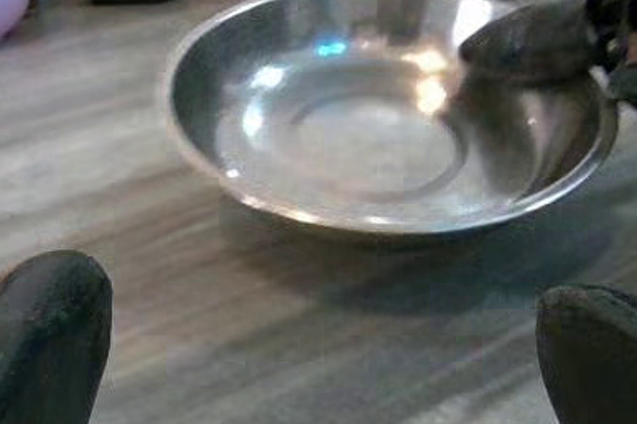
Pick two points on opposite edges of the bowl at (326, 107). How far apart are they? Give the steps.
Actual size: about 14.9 cm
Edges: (163, 98), (616, 124)
Apparent size = sqrt((616 - 163)^2 + (124 - 98)^2) = 454 px
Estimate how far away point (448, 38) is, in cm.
28.9
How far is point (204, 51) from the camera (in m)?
0.266
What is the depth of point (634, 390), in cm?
7.7
